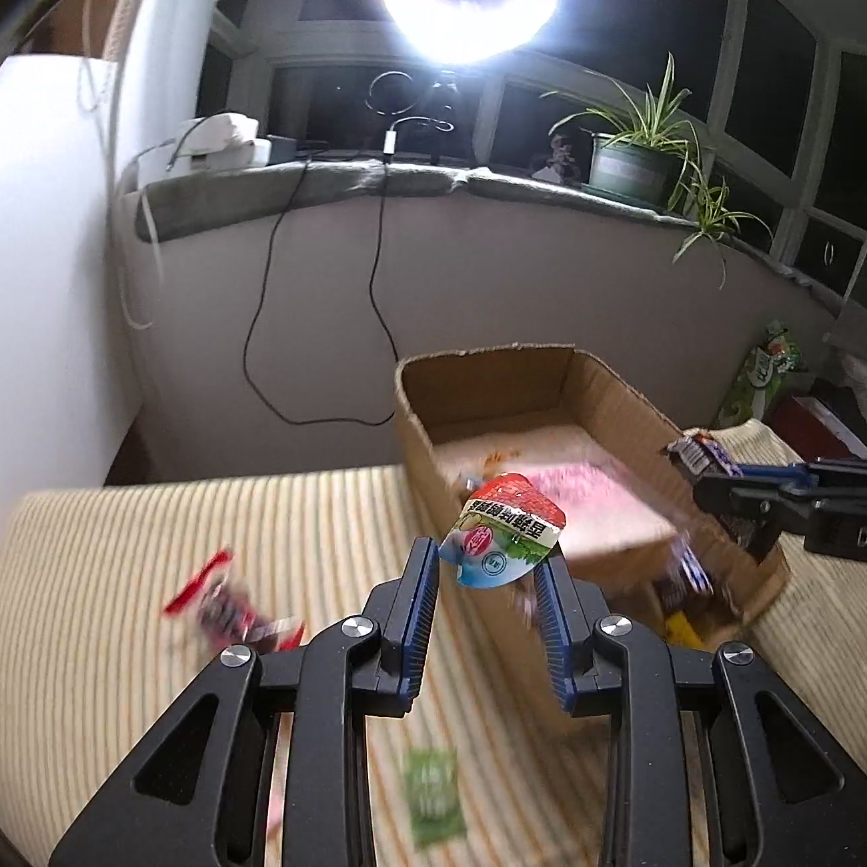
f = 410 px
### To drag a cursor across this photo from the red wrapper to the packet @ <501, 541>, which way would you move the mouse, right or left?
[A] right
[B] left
[A]

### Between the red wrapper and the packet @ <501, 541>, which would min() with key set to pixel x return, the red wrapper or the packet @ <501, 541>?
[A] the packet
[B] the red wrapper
[B]

